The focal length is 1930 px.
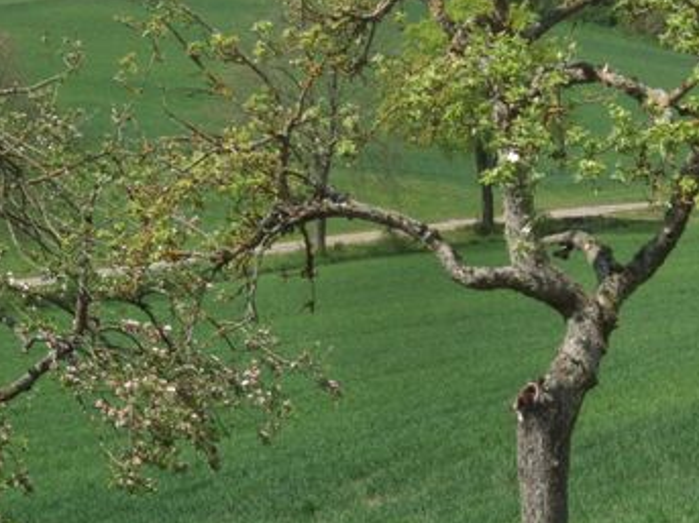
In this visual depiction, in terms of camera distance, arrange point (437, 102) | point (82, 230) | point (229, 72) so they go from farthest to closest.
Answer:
point (229, 72)
point (82, 230)
point (437, 102)

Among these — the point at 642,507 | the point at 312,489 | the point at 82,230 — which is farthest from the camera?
the point at 312,489

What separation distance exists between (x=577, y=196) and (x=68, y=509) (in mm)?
46183

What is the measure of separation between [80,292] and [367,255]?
44.8 metres

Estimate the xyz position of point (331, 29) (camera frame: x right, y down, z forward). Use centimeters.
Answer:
(-15, -190, 1576)

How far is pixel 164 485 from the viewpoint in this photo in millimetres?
31194

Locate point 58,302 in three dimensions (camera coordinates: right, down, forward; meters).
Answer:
(-2.71, 0.38, 18.02)

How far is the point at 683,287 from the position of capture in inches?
2064

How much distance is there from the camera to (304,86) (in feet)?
49.4

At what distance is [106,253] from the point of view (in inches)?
659

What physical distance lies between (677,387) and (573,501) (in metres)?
8.18

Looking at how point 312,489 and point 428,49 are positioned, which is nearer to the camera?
point 428,49

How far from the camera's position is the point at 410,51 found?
626 inches

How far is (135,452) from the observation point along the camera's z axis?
18.3 meters

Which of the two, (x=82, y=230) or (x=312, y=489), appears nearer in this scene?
(x=82, y=230)

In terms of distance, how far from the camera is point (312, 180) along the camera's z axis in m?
15.0

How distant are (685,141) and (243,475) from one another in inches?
757

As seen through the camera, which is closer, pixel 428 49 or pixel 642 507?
pixel 428 49

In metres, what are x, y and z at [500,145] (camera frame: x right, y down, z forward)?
(1.07, -0.83, 13.75)

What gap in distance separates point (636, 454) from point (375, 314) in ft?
70.3

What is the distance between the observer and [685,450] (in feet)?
93.6

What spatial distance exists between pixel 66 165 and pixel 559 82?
5.30 metres

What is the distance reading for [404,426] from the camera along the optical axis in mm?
33681
